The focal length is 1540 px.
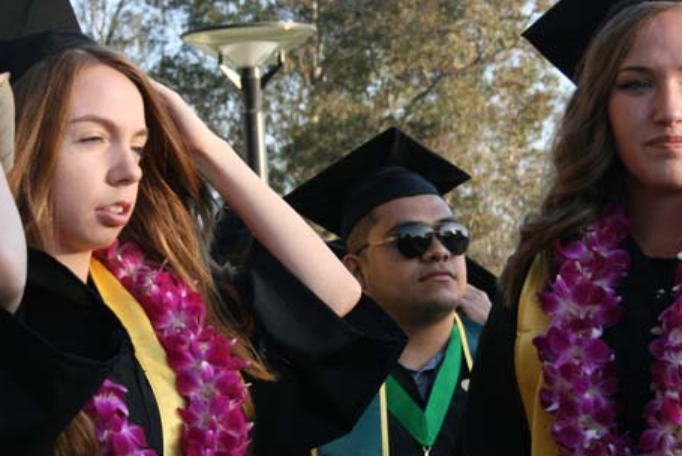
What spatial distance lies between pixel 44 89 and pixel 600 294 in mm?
1240

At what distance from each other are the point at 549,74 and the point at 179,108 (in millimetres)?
28015

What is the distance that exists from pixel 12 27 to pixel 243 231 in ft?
6.23

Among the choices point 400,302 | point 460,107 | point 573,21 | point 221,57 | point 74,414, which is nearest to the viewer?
point 74,414

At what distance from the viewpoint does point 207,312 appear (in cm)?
360

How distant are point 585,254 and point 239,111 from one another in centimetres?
2830

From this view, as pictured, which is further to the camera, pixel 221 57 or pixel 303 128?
pixel 303 128

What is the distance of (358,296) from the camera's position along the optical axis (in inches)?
147

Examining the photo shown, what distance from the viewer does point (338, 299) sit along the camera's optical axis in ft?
12.0

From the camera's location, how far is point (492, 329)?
3.41 m

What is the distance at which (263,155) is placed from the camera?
11027mm

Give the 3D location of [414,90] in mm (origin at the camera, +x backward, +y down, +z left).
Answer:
(-30161, -2687, -1439)

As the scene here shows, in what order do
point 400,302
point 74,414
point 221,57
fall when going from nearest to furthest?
point 74,414 < point 400,302 < point 221,57

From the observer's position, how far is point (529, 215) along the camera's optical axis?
3501 mm

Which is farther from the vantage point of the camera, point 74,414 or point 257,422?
point 257,422

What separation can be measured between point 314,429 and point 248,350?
0.82ft

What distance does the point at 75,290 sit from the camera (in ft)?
10.6

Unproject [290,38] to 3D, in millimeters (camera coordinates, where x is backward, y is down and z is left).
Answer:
(-11606, -1427, 383)

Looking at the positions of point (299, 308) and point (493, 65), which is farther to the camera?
point (493, 65)

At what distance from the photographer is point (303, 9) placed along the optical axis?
31.1 meters

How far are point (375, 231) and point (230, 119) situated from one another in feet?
84.6

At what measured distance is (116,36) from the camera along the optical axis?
32.2 metres

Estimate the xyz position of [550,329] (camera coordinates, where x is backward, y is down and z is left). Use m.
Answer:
(-3.19, 0.21, -0.44)
